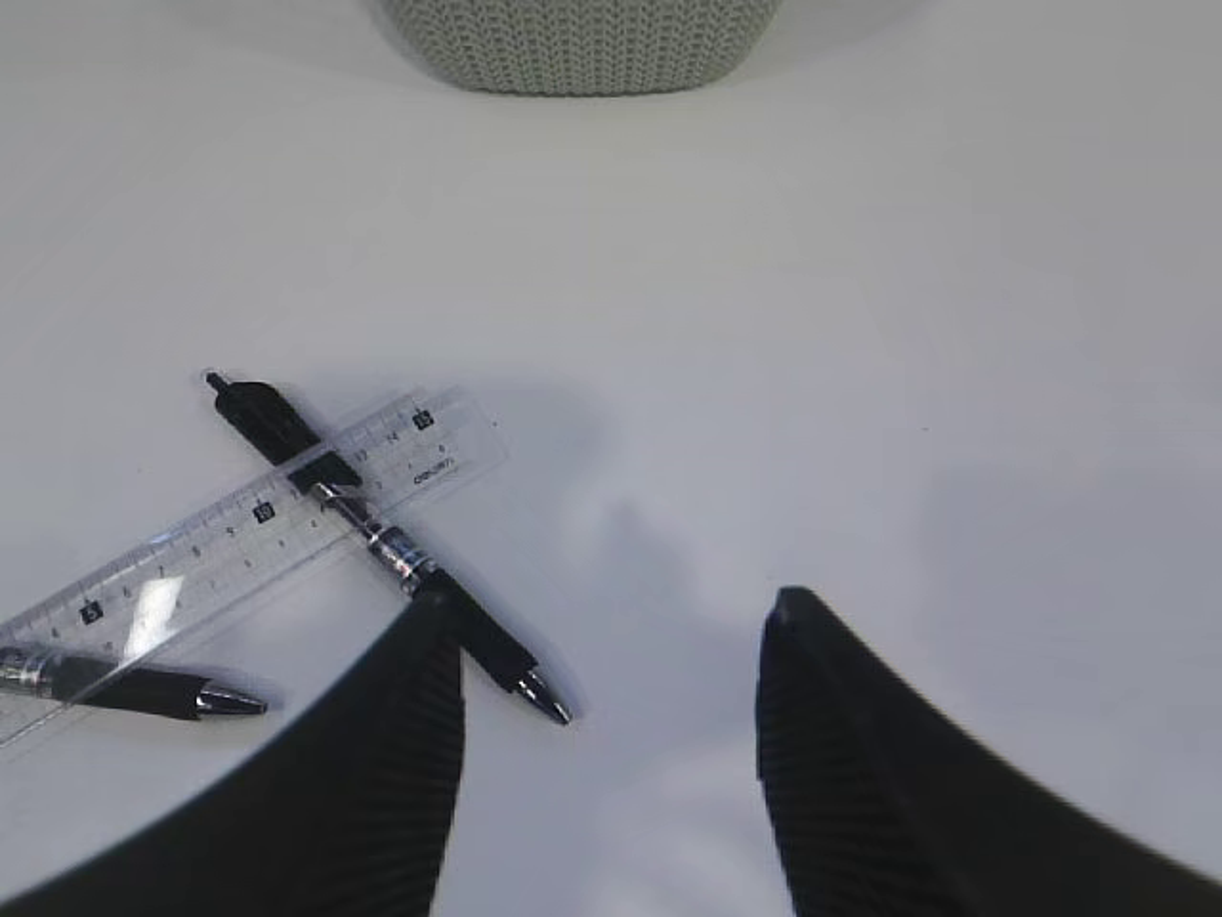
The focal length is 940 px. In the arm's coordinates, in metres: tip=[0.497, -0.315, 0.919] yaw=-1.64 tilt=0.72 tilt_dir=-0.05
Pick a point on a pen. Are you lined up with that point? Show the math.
Pen: pixel (31, 669)
Where the gripper would land, going straight down: (606, 662)
Gap right in the image ~ -0.149 m
Gap up in the image ~ 0.001 m
Image right, in the arm's axes = (cos(yaw), sin(yaw)) = (cos(-1.64), sin(-1.64)) = (-0.069, -0.998)
Image up, in the arm's axes = (-sin(yaw), cos(yaw)) = (0.998, -0.069)
Move = gap right * image right + gap up * image up = -0.149 * (-0.069, -0.998) + 0.001 * (0.998, -0.069) = (0.011, 0.149) m
Target = tip + move = (0.497, -0.315) + (0.011, 0.149) = (0.508, -0.166) m
Distance to move = sqrt(0.011**2 + 0.149**2) = 0.149 m
Lined up (within 0.02 m)? 0.149 >= 0.02, so no
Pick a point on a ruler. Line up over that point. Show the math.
Ruler: pixel (422, 444)
Where the gripper would land, going straight down: (606, 662)
Gap right in the image ~ -0.052 m
Gap up in the image ~ 0.062 m
Image right, in the arm's axes = (cos(yaw), sin(yaw)) = (cos(-1.64), sin(-1.64)) = (-0.069, -0.998)
Image up, in the arm's axes = (-sin(yaw), cos(yaw)) = (0.998, -0.069)
Move = gap right * image right + gap up * image up = -0.052 * (-0.069, -0.998) + 0.062 * (0.998, -0.069) = (0.065, 0.048) m
Target = tip + move = (0.497, -0.315) + (0.065, 0.048) = (0.562, -0.267) m
Distance to move = sqrt(0.065**2 + 0.048**2) = 0.081 m
Lined up already (within 0.02 m)? 0.081 >= 0.02, so no
